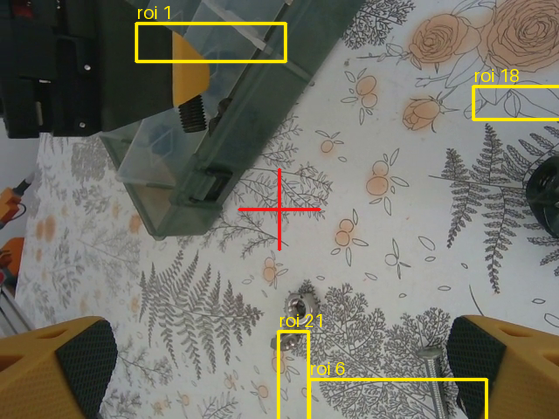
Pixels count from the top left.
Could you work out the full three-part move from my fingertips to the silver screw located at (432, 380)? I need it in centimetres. 7.3 right, 7.5 down, 4.2 forward
